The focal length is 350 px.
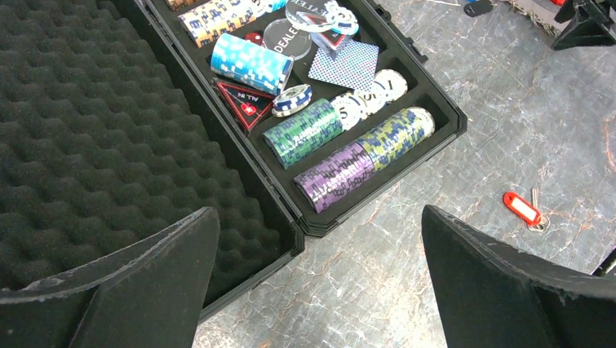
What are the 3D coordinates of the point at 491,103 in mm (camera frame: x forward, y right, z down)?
(446, 239, -92)

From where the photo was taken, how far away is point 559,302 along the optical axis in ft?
0.201

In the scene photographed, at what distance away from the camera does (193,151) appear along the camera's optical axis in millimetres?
310

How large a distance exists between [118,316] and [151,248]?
23 millimetres

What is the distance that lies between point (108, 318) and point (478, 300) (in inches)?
3.54

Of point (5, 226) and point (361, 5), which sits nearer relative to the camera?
point (5, 226)

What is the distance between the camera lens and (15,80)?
25.5 cm

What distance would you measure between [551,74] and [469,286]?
51.0 centimetres

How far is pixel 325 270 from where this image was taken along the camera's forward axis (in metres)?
0.354

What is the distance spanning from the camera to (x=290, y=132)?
31.7cm

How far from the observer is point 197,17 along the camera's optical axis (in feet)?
1.137

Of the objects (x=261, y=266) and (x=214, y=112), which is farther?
(x=214, y=112)

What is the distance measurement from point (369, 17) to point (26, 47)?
0.316 metres

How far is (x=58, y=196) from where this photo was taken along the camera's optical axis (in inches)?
8.90

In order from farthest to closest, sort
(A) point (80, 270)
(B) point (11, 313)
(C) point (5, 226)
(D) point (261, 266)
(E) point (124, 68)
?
1. (E) point (124, 68)
2. (D) point (261, 266)
3. (C) point (5, 226)
4. (A) point (80, 270)
5. (B) point (11, 313)

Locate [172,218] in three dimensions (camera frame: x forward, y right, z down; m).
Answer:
(0.267, -0.100, 0.033)

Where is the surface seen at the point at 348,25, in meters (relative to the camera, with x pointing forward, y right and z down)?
(0.382, 0.045, -0.163)

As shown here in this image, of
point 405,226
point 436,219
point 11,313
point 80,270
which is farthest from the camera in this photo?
point 405,226

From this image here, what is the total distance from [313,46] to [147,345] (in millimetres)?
335

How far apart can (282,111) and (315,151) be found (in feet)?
0.160

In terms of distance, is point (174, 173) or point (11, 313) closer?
point (11, 313)

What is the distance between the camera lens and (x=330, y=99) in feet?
1.160

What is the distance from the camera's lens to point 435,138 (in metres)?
0.353
